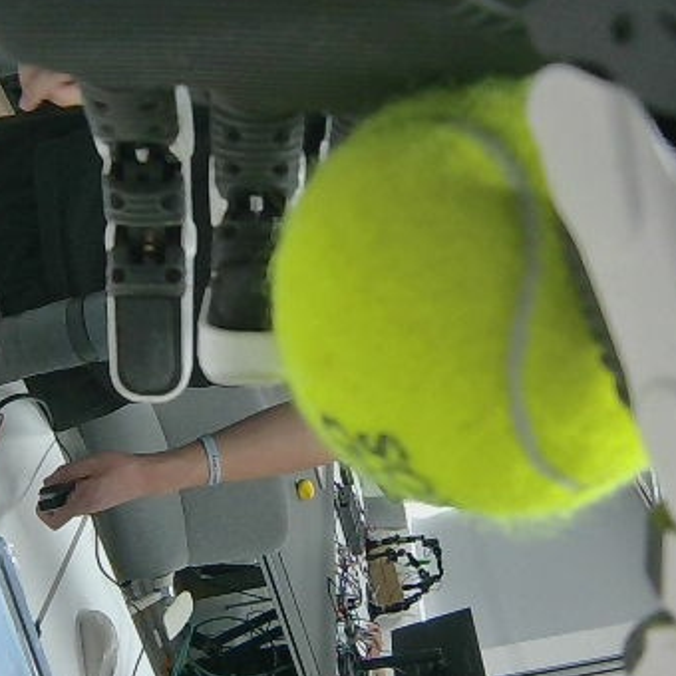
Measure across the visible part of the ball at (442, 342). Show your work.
Actual size ~ 5.3 cm
Endpoints: (371, 118), (498, 518)
Apparent size = sqrt((498 - 371)**2 + (518 - 118)**2) = 420 px
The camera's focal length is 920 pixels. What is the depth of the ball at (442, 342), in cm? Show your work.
Depth = focal length * actual size / apparent size = 920 * 5.3 / 420 = 11.6 cm
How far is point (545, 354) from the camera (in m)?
0.10
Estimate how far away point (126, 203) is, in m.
0.20
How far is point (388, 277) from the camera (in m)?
0.10
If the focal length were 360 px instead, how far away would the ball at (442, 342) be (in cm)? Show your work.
Depth = focal length * actual size / apparent size = 360 * 5.3 / 420 = 4.5 cm
